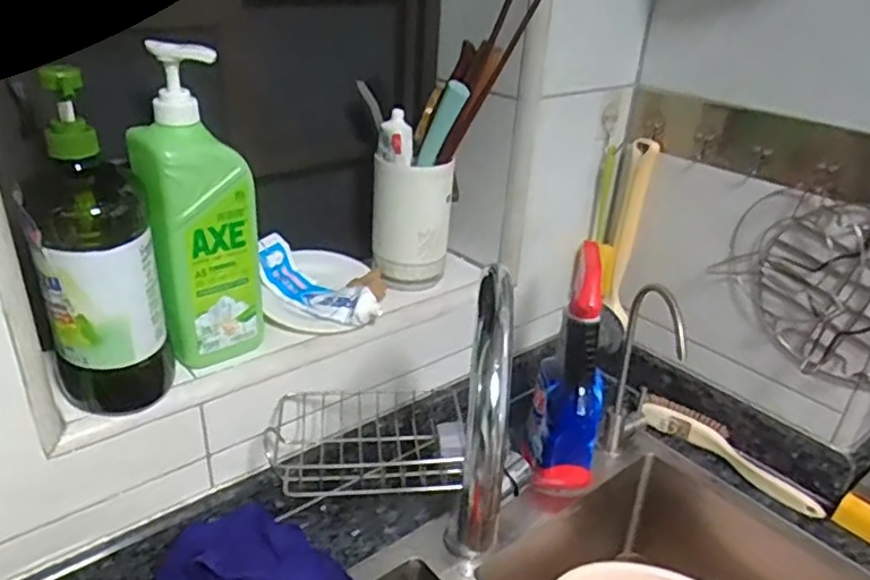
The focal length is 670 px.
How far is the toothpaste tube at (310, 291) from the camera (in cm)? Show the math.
Endpoints: (257, 242), (381, 314)
Actual span ≈ 16.0 cm
Span in pixels = sqrt((381 - 257)^2 + (314 - 242)^2) = 143 px
Depth = focal length * actual span / span in pixels = 670 * 16.0 / 143 = 75.0 cm
